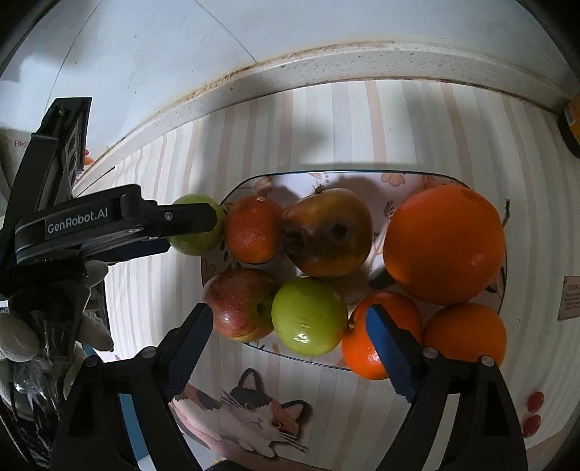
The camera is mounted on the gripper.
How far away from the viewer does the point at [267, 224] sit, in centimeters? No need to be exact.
16cm
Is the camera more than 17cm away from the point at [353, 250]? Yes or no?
No
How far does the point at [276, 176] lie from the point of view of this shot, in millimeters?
189mm
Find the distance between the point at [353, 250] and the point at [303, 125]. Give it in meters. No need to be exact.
0.15m
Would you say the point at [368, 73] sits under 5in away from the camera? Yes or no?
No
